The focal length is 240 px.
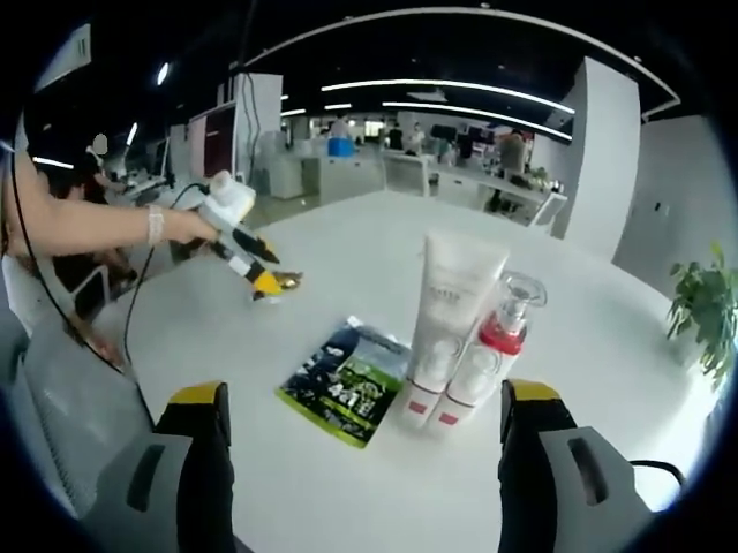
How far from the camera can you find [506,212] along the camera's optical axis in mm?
3285

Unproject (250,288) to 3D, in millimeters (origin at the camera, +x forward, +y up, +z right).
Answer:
(411, -20, -207)

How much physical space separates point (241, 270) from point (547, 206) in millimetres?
1792

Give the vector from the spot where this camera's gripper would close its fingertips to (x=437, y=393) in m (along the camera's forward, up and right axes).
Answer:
(0.041, -0.035, 0.045)

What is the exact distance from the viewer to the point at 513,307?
0.15 m

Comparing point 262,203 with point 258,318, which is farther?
point 262,203

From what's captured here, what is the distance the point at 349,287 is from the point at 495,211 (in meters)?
3.75

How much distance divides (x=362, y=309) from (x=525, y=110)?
5.18 meters

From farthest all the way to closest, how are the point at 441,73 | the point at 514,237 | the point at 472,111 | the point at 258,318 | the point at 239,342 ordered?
the point at 472,111 → the point at 441,73 → the point at 514,237 → the point at 258,318 → the point at 239,342

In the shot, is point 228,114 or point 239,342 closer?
point 239,342

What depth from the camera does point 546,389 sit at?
77mm

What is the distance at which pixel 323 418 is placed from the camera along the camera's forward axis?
0.22 meters

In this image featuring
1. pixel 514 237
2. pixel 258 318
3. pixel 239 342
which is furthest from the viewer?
pixel 514 237

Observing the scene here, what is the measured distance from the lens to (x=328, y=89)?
3866 millimetres

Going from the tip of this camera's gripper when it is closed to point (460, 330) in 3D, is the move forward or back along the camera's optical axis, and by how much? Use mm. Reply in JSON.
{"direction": "forward", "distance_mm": 51}

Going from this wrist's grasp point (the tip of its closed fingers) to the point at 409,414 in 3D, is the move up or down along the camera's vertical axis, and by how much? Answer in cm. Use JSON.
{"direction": "down", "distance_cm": 7.0}

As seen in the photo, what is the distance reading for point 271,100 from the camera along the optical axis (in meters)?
3.36

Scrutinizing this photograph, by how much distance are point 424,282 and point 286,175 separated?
359.0 cm

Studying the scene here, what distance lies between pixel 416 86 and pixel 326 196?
316.6 cm

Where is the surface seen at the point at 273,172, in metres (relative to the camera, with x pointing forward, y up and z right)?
(3.284, 1.597, -1.380)

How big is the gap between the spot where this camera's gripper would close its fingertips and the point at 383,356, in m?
0.18

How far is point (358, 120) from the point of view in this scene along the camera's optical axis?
4.27m

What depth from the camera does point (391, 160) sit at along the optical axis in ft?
6.47

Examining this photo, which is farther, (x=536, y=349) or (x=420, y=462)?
(x=536, y=349)

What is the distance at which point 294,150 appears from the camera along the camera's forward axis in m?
3.15

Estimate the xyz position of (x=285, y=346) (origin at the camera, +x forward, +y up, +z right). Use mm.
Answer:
(306, -92, -106)

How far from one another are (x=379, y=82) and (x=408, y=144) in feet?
4.71
